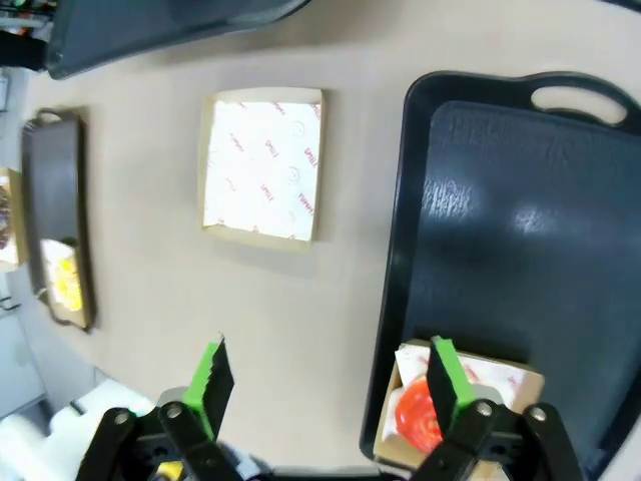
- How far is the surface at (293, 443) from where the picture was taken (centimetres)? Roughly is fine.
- 43 cm.
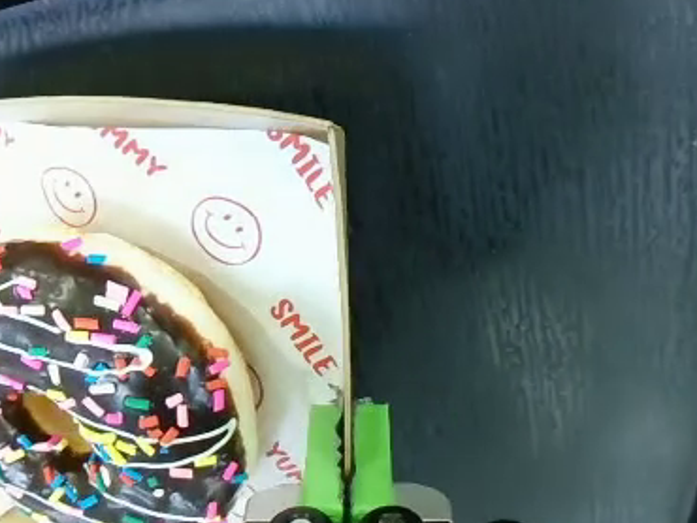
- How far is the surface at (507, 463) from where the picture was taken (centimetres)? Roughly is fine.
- 20 cm.
